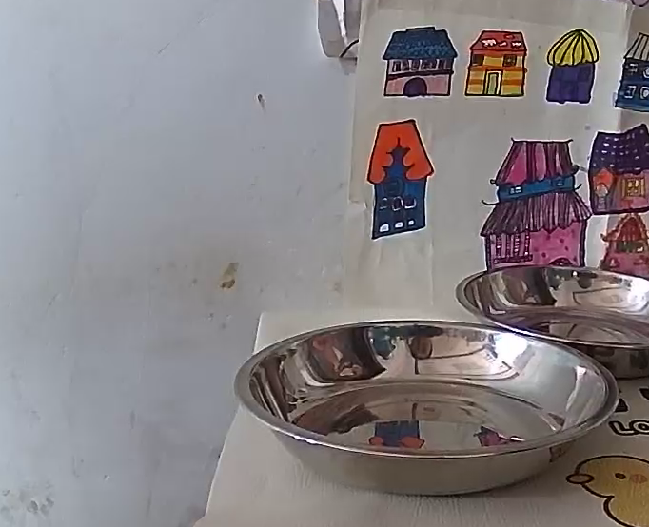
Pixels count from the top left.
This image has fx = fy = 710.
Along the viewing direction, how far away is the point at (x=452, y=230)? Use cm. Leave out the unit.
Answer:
50.1
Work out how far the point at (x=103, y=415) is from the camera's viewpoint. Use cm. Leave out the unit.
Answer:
53.1
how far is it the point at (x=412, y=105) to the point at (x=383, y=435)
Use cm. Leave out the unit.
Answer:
26.1
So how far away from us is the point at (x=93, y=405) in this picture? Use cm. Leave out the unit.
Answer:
53.0
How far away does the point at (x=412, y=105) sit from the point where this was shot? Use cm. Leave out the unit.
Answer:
48.1
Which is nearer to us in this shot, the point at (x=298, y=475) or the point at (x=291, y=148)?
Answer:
point at (x=298, y=475)
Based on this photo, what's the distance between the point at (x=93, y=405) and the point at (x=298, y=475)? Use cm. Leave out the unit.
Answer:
29.9
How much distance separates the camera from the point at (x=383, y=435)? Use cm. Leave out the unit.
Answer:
29.7
